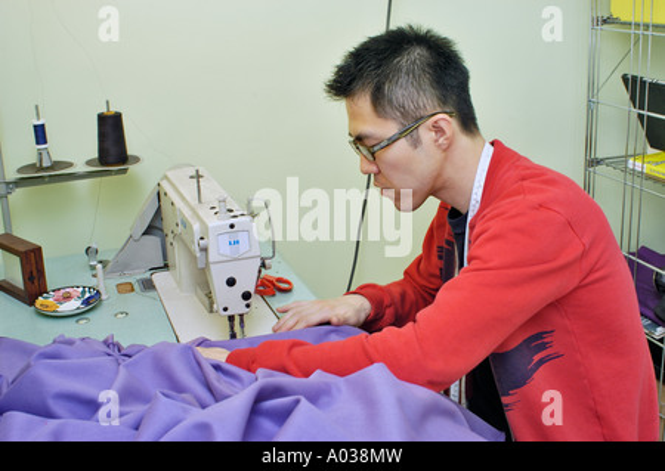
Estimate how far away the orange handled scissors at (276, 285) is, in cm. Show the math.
Opposite edges: (255, 285), (293, 285)
Physical size across the line of sight ~ 10.5 cm
Apparent size = 293 - 255 = 38 px
Focal length ~ 760 px
Distance from the camera = focal length * physical size / apparent size = 760 * 10.5 / 38 = 210.0 cm
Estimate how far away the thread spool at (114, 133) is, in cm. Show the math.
Opposite edges: (107, 99), (107, 166)
Physical size across the line of sight ~ 19.6 cm
Apparent size = 166 - 99 = 67 px
Distance from the camera = focal length * physical size / apparent size = 760 * 19.6 / 67 = 222.3 cm
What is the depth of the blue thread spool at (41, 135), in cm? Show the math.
Opposite edges: (38, 121), (42, 146)
Physical size across the line of sight ~ 7.5 cm
Apparent size = sqrt((42 - 38)**2 + (146 - 121)**2) = 25 px
Distance from the camera = focal length * physical size / apparent size = 760 * 7.5 / 25 = 228.0 cm
